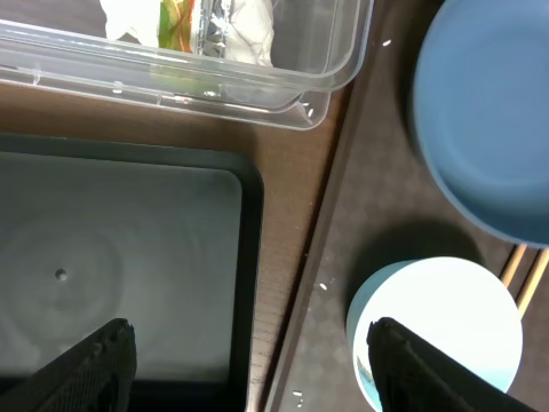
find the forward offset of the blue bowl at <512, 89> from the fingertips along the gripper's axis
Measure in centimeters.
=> 23.3 cm
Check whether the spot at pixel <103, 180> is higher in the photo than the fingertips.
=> yes
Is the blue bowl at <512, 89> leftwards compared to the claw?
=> no
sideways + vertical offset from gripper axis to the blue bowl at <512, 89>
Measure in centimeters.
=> 21.0 cm to the right / 2.7 cm up
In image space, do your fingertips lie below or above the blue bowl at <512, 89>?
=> below
